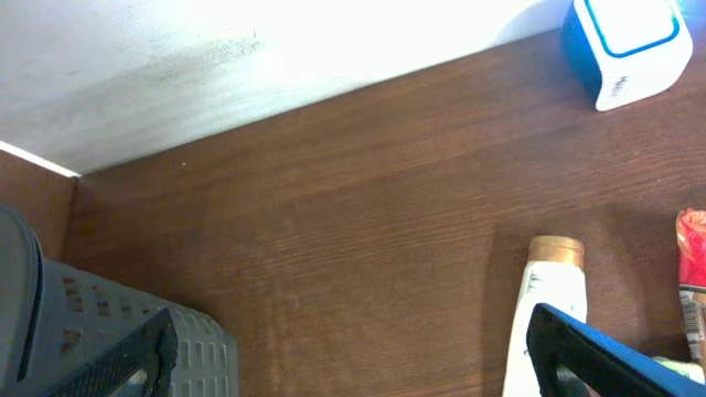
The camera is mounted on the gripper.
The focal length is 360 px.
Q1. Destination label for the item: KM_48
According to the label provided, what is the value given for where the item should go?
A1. The value given for the item's destination is KM_48.

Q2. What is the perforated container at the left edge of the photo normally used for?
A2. It is normally used for holding and storing small items.

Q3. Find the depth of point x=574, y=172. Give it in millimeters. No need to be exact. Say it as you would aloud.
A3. Four hundred six millimetres.

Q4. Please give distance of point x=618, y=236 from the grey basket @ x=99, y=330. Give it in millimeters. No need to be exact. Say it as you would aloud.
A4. Four hundred sixty-five millimetres.

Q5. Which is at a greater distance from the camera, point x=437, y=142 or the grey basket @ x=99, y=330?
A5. Point x=437, y=142.

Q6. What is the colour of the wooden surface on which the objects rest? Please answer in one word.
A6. Brown

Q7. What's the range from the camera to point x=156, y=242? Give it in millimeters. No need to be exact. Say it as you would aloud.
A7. Five hundred twenty-one millimetres.

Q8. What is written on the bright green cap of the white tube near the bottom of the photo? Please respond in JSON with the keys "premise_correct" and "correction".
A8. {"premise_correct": false, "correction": "The cap of the white tube is not bright green; it is a gold or tan colour."}

